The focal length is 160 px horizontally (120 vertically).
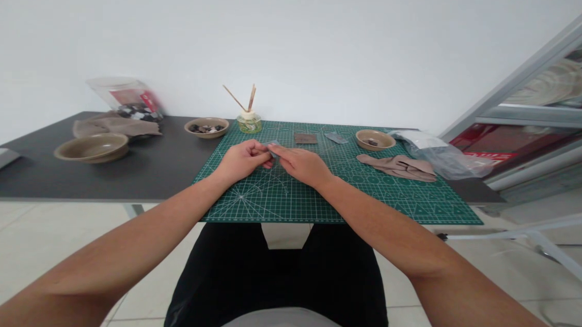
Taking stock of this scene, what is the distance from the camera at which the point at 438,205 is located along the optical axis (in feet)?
1.11

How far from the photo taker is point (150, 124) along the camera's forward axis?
478 mm

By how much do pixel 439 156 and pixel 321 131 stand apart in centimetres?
35.1

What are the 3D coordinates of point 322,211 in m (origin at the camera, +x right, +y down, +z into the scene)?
(0.061, 0.126, 0.320)

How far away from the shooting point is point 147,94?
0.48 metres

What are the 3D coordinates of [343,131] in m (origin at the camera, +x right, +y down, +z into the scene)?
(0.183, -0.147, 0.547)

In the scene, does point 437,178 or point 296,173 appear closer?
point 296,173

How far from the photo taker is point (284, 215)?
1.022 feet

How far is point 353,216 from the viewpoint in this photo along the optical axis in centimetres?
27.6

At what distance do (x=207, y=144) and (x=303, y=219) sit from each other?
15.75 inches

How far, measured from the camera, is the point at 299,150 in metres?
0.32

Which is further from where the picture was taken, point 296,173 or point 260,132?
point 260,132

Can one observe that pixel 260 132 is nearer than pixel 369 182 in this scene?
No

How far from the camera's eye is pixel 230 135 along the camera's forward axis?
1.616 feet

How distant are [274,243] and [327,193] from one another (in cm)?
82.1

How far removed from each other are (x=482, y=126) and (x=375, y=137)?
150.9cm

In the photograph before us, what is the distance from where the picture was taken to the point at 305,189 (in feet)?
1.15

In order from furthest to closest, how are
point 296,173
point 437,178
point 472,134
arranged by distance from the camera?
point 472,134, point 437,178, point 296,173

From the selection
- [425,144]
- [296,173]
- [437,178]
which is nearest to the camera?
[296,173]

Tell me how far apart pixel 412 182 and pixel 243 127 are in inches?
19.54

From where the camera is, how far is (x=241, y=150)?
0.32 m

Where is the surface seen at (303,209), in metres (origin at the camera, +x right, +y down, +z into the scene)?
(0.025, 0.119, 0.321)

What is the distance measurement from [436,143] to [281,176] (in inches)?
18.53
